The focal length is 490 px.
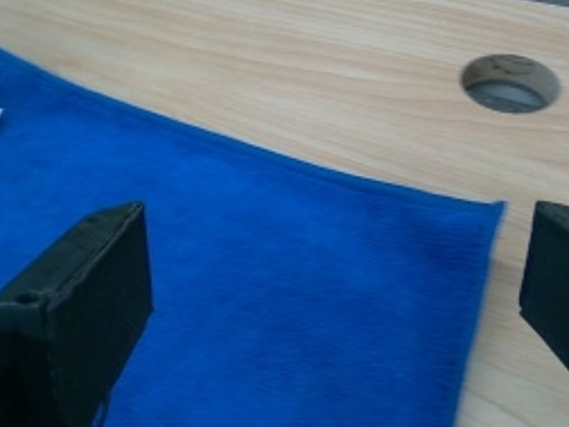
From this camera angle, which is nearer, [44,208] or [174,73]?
[44,208]

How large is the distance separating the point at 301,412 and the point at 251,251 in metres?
0.066

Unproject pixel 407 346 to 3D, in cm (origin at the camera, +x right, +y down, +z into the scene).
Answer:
(4.3, 4.6, 17.2)

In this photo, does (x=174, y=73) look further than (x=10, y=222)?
Yes

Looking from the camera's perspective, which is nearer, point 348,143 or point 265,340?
point 265,340

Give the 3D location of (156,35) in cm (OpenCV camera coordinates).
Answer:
(-8.2, -11.5, 31.4)

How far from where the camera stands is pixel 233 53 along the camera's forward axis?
0.294 meters

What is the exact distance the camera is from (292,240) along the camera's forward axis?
8.04 inches

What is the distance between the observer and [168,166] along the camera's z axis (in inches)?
9.40

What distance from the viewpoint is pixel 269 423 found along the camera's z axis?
163 millimetres

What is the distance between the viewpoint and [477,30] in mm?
283

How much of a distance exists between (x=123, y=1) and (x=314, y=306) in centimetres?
27.7

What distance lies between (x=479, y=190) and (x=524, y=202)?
0.061ft

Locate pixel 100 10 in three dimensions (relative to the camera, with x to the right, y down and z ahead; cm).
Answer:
(-12.9, -14.3, 34.2)

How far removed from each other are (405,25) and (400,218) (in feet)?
0.489

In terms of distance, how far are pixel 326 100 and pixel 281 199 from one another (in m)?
0.071

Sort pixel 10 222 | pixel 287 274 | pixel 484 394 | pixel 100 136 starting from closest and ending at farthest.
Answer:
pixel 484 394
pixel 287 274
pixel 10 222
pixel 100 136

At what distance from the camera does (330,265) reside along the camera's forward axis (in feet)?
0.639

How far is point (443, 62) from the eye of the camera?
26.8 centimetres

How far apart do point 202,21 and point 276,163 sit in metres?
0.144

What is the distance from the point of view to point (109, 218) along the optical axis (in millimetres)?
90

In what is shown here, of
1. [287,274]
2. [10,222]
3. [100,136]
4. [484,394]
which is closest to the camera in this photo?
[484,394]

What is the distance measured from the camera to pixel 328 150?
0.772 ft
